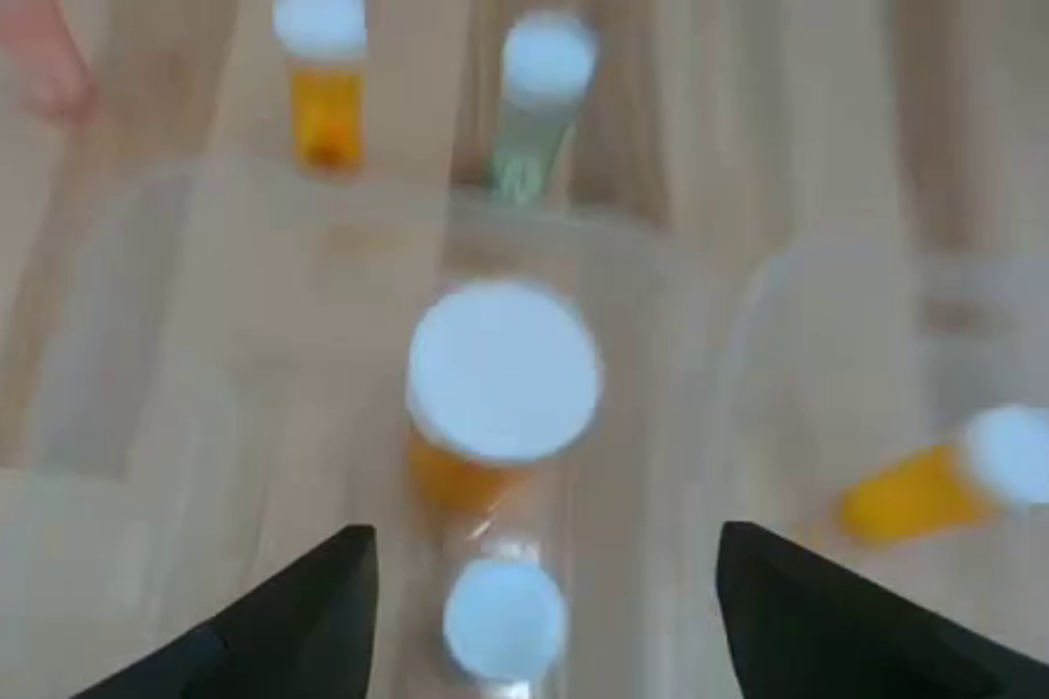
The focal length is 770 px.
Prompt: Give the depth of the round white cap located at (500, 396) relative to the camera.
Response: 17.0 centimetres

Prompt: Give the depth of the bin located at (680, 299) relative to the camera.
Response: 26.8 centimetres

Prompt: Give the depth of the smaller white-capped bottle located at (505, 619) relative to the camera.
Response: 15.9 centimetres

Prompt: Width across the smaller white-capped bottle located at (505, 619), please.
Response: 2.6 centimetres

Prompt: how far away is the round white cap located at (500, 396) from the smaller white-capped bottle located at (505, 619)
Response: 4.8 centimetres

